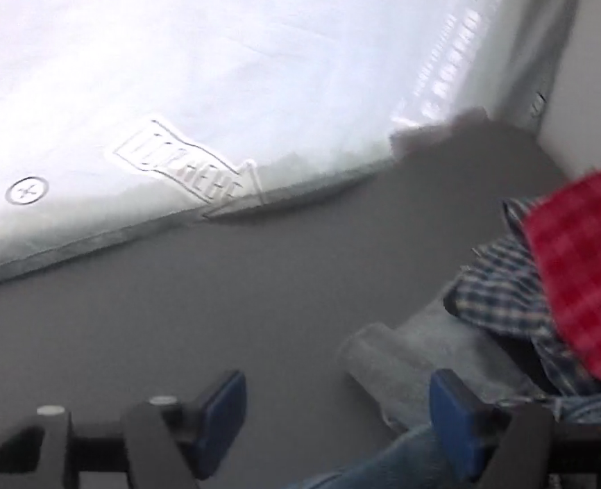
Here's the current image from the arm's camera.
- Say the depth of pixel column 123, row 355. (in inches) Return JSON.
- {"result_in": 11.5}
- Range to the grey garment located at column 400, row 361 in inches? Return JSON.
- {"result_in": 11.1}
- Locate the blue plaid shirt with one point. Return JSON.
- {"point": [497, 284]}
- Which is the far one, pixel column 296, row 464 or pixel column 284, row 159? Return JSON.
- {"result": "pixel column 284, row 159"}
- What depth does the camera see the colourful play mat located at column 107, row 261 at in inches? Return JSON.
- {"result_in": null}
